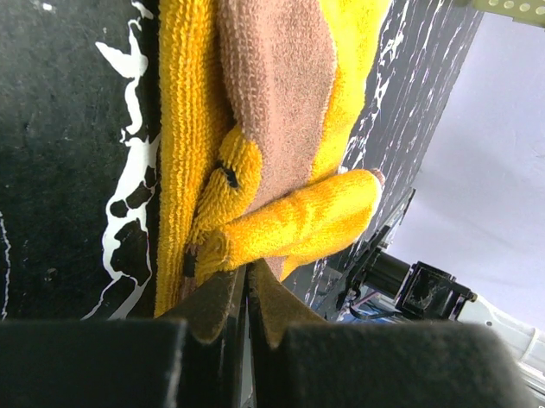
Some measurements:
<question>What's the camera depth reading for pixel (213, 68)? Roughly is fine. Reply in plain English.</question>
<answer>Close to 4 inches.</answer>
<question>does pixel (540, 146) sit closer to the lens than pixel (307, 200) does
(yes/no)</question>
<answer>No</answer>
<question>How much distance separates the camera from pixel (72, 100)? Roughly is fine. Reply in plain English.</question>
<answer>Close to 3 inches.</answer>
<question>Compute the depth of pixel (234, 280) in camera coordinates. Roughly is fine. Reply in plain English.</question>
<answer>Roughly 4 inches from the viewpoint.</answer>
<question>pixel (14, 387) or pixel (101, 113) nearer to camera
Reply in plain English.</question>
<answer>Pixel (14, 387) is in front.</answer>
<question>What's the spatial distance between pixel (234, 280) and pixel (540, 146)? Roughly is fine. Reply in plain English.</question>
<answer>Looks like 30 inches.</answer>
